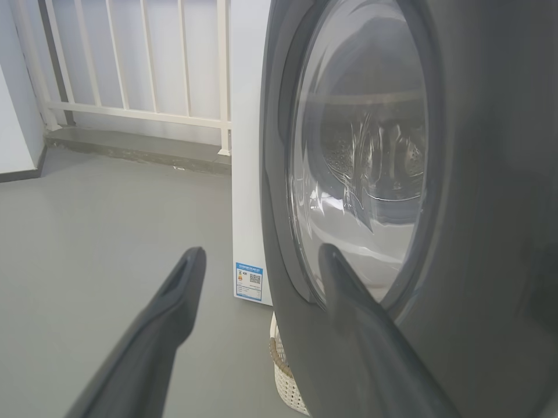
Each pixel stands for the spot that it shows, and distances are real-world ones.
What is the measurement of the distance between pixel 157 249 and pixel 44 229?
392 millimetres

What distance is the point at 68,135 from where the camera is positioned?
1457 millimetres

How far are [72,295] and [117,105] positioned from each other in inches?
41.71

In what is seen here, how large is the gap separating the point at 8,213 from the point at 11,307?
0.496m

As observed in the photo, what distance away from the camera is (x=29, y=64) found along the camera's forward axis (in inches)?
50.99

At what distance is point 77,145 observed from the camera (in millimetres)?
1419

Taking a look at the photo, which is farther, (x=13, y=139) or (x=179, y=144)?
(x=179, y=144)

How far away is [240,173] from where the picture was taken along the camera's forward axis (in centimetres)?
53.1

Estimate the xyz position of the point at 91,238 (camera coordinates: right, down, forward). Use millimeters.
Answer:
(-578, 93, 864)

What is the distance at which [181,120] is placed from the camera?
53.27 inches

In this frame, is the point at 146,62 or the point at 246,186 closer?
the point at 246,186

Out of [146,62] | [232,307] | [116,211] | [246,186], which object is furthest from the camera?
[146,62]

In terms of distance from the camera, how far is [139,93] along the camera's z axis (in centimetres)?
134.1

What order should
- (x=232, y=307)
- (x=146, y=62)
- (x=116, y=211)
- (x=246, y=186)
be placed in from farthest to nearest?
1. (x=146, y=62)
2. (x=116, y=211)
3. (x=232, y=307)
4. (x=246, y=186)

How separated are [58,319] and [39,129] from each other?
119.4 cm

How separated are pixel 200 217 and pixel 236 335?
19.46 inches

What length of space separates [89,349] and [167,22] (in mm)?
1229

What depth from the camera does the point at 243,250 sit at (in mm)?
615

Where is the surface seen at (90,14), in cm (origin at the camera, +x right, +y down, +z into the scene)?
(-82.6, -85.6, 118.1)

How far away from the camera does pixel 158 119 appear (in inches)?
54.17

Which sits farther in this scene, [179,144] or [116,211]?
[179,144]

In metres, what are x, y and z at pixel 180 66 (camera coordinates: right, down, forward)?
(-0.438, -0.636, 1.246)

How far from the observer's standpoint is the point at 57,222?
922 millimetres
